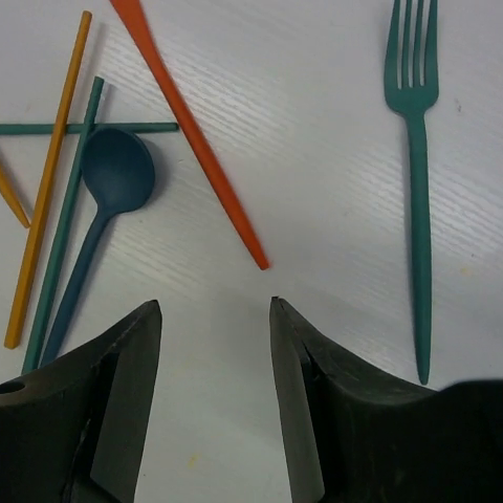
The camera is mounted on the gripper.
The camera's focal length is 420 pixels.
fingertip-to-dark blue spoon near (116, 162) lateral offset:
2.0 in left
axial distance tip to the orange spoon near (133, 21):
5.3 in
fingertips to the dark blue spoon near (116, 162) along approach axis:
3.3 in
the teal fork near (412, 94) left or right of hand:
right
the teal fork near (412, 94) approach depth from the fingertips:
3.5 in
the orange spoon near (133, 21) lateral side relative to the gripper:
left
